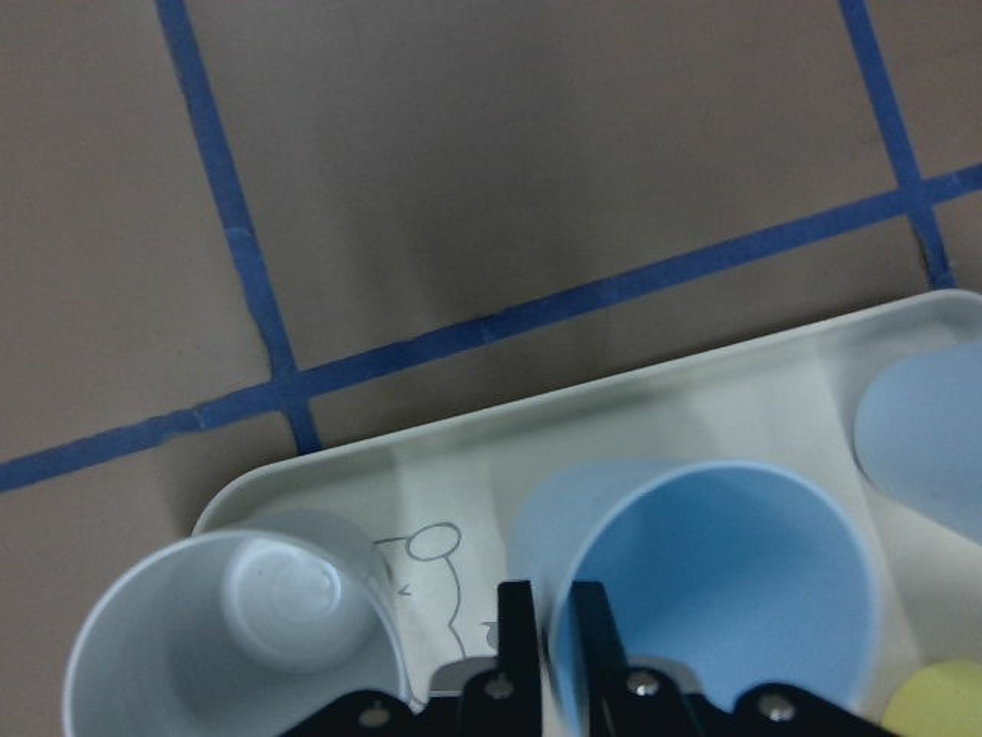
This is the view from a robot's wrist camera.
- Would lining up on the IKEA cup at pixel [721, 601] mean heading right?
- yep
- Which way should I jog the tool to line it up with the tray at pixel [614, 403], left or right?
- right
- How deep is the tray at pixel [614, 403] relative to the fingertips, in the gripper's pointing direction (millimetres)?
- roughly 88 millimetres
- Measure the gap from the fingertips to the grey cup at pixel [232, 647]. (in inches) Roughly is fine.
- roughly 4 inches
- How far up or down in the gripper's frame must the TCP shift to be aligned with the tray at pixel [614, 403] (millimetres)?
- 37 millimetres up
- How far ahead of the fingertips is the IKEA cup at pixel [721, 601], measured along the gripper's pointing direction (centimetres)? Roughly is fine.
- roughly 5 centimetres
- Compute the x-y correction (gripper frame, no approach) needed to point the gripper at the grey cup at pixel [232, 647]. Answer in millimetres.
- 94 millimetres to the left and 34 millimetres down
